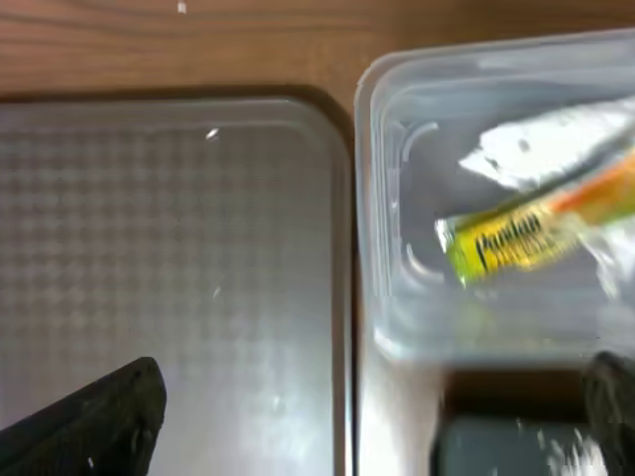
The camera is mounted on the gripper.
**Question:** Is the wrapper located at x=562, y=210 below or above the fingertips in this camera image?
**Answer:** Above.

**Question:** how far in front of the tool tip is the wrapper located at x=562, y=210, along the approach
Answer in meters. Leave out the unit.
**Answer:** 0.165

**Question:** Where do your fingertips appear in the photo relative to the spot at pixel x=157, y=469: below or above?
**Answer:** Above.

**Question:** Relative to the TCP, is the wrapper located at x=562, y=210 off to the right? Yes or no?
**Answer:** Yes.

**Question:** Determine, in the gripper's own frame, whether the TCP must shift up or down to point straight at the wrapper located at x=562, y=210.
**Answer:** down

